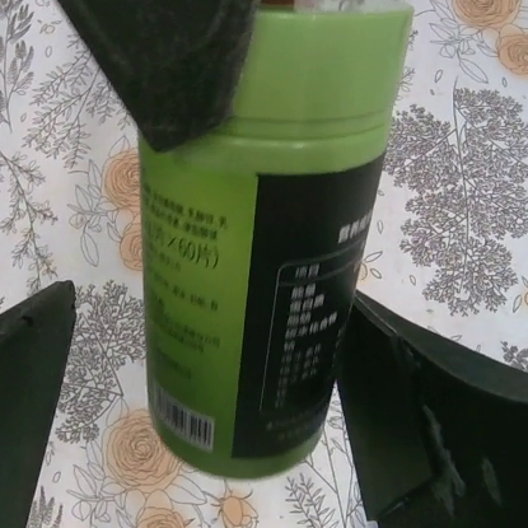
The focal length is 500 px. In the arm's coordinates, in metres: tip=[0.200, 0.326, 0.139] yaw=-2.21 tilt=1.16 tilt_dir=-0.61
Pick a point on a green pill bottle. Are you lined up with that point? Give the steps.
Green pill bottle: at (256, 210)
Where the gripper would land, going straight down: (199, 292)
Error right in the image ≈ 0.015 m
Error up in the image ≈ 0.002 m
Image right, in the arm's axes = (cos(yaw), sin(yaw)) = (cos(-2.21), sin(-2.21)) = (-0.597, -0.803)
Image up, in the arm's axes = (-sin(yaw), cos(yaw)) = (0.803, -0.597)
Move = error right * image right + error up * image up = 0.015 * (-0.597, -0.803) + 0.002 * (0.803, -0.597) = (-0.007, -0.013) m
Goal = tip + move = (0.200, 0.326) + (-0.007, -0.013) = (0.193, 0.313) m
Distance to move = sqrt((-0.007)^2 + (-0.013)^2) = 0.015 m
Lined up (within 0.02 m)? 0.015 < 0.02, so yes
